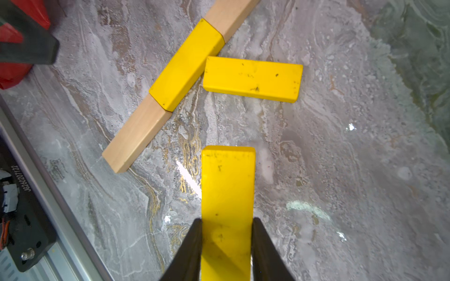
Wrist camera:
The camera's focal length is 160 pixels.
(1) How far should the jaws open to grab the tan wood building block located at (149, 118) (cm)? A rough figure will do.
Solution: 3 centimeters.
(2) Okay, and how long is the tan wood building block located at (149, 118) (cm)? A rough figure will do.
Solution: 9 centimeters.
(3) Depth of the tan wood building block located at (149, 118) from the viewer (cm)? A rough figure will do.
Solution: 17 centimeters.
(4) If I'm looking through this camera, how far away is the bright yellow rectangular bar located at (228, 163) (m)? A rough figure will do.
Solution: 0.09 meters.
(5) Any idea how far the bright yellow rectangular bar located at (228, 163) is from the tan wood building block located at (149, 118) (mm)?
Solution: 123 millimeters.
